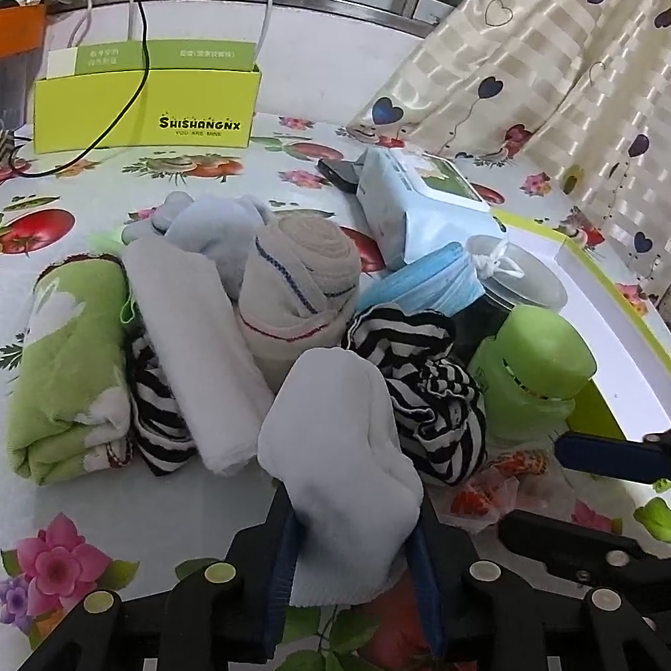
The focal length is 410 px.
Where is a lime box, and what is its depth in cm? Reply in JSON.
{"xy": [151, 108], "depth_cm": 33.2}
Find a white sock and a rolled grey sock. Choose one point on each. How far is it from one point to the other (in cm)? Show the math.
White sock: pixel (343, 470), depth ≈ 9.8 cm
Rolled grey sock: pixel (300, 291), depth ≈ 13.8 cm
Difference in the image plane ≈ 5.6 cm
Depth difference = 13.8 − 9.8 = 4.0 cm
Distance = √(difference in the image plane² + depth difference²) = √(5.6² + 4.0²) = 6.9 cm
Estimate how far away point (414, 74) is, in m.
0.477
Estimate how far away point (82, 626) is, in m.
0.055
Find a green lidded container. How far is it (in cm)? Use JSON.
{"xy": [539, 371], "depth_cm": 16.6}
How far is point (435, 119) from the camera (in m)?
0.534
